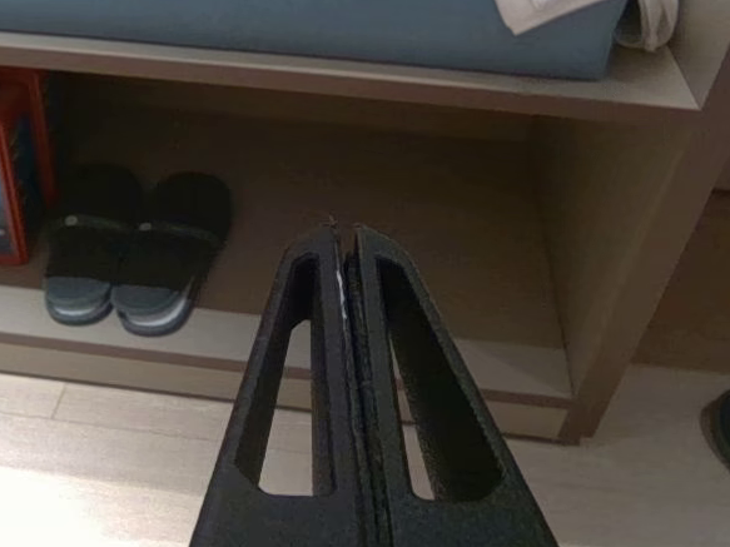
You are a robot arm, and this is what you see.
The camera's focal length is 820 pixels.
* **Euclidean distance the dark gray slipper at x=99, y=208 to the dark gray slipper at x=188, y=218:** 11.3 centimetres.
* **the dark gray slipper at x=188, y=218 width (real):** 9.9 centimetres.
